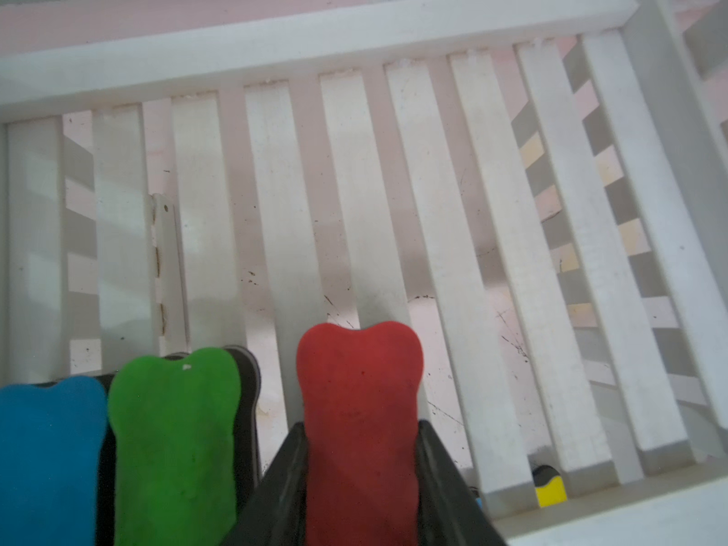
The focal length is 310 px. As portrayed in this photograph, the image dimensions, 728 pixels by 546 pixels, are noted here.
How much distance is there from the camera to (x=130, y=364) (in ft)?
0.300

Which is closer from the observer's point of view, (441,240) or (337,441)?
(337,441)

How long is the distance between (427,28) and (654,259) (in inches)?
5.13

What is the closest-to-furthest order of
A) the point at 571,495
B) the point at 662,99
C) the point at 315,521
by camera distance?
the point at 315,521 → the point at 571,495 → the point at 662,99

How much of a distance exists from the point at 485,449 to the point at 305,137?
13.3cm

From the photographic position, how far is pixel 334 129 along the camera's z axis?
127 millimetres

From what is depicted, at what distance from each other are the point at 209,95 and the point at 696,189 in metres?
0.204

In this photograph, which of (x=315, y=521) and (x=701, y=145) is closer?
(x=315, y=521)

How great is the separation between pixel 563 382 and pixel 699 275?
7.4cm

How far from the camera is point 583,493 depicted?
11.0 centimetres

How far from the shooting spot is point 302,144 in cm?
12.9

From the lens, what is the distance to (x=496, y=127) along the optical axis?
0.433 ft

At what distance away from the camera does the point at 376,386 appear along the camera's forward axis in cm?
9.0

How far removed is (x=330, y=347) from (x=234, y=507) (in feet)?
0.158

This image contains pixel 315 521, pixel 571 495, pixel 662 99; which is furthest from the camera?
pixel 662 99

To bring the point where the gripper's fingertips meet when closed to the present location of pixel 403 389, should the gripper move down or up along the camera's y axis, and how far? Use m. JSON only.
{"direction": "up", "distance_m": 0.017}

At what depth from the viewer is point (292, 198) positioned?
122 millimetres

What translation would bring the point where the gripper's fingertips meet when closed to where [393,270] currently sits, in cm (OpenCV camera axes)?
(1.2, -5.0, 2.4)

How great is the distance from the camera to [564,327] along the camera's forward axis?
12.0 centimetres

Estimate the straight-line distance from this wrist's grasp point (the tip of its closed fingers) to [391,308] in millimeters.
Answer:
43

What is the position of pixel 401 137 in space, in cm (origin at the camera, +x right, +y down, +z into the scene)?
(1.5, -5.4, 12.9)

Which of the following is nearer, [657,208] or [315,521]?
[315,521]

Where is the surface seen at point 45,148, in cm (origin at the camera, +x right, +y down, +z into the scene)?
(-12.6, -4.6, 11.9)

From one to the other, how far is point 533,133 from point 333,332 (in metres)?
0.120

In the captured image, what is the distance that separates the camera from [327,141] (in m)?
0.129

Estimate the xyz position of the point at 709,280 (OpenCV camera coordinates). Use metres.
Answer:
(0.140, 0.003, 0.126)

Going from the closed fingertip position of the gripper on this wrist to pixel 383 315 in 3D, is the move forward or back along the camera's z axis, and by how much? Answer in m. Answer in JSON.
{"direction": "forward", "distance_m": 0.021}
